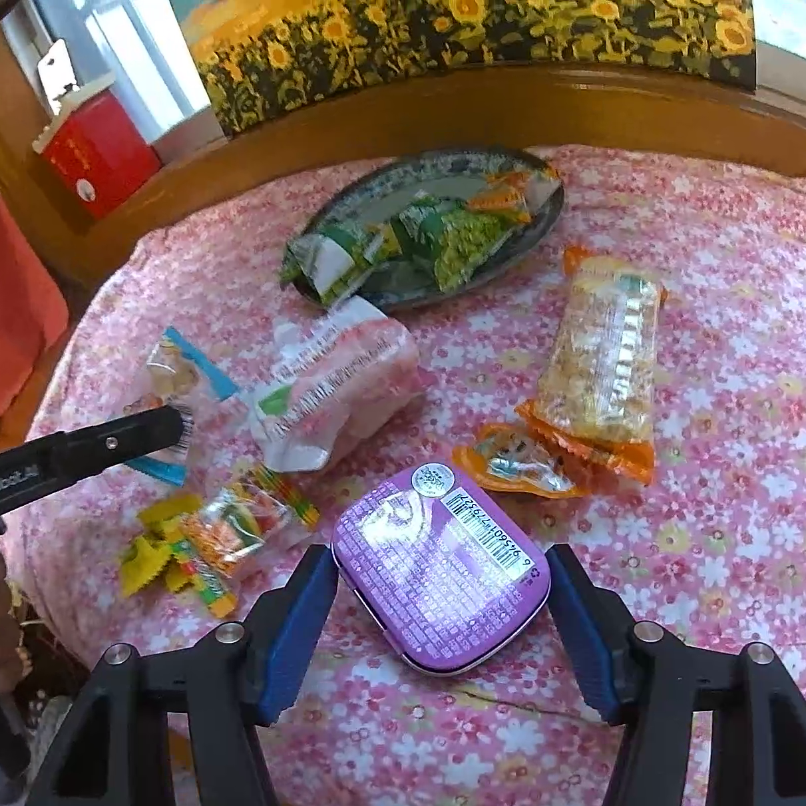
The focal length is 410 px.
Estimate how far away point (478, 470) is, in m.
0.133
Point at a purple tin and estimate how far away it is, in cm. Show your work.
Pixel: (442, 570)
Edges: (372, 616), (507, 516)
Size in pixels = √((507 - 372)² + (616 - 516)²) = 168 px
Physical size ≈ 4.6 cm
Distance = focal length · physical size / size in pixels = 410 · 4.6 / 168 = 11.2 cm
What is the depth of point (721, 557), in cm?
11.0
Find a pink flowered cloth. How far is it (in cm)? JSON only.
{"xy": [768, 480], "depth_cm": 11.5}
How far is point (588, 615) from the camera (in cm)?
8.2
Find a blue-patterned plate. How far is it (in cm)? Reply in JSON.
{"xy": [399, 285], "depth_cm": 21.5}
